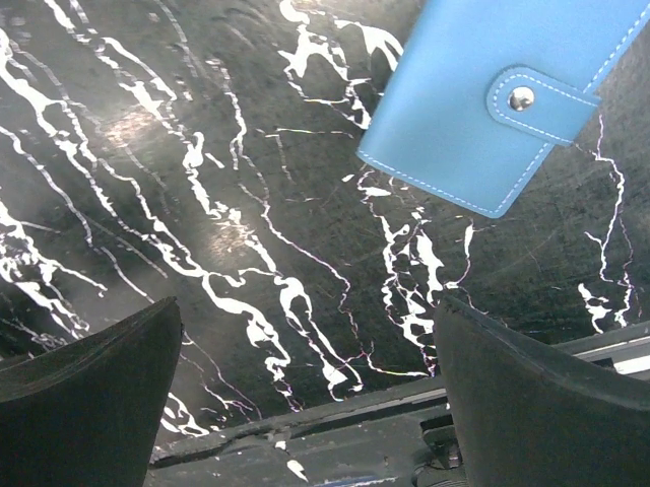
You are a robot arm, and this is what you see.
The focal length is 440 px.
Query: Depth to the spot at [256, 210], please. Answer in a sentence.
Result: From where the picture was taken, the spot at [256, 210] is about 0.254 m away.
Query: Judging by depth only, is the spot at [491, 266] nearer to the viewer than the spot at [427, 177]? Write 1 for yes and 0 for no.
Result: 0
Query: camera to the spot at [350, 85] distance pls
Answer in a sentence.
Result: The spot at [350, 85] is at a depth of 0.209 m.
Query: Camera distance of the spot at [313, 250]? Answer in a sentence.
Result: The camera's distance to the spot at [313, 250] comes out to 0.261 m.
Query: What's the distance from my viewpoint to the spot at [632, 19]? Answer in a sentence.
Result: The camera sees the spot at [632, 19] at a depth of 0.160 m.
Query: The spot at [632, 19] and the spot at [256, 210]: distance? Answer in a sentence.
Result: The estimated distance from the spot at [256, 210] to the spot at [632, 19] is 0.187 m.
